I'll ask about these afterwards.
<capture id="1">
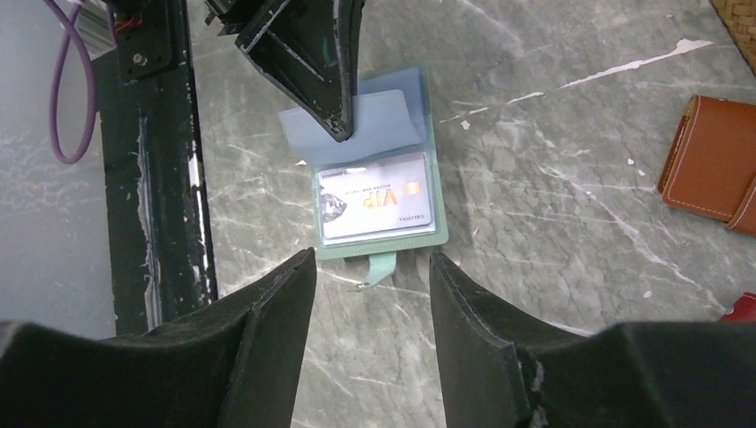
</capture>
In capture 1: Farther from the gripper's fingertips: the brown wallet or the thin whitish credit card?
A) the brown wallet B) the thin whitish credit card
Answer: A
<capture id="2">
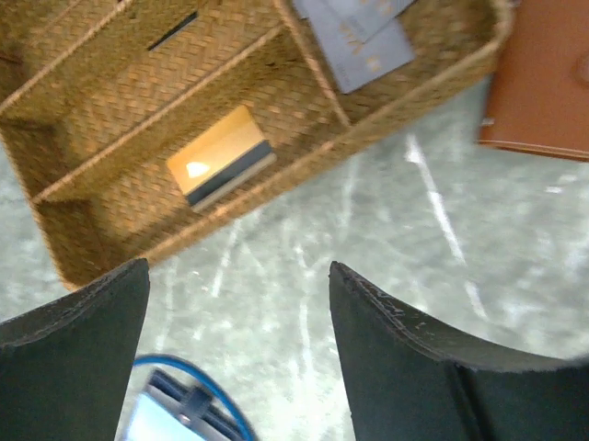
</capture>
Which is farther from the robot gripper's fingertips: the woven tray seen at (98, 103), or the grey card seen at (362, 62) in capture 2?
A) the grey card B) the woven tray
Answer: B
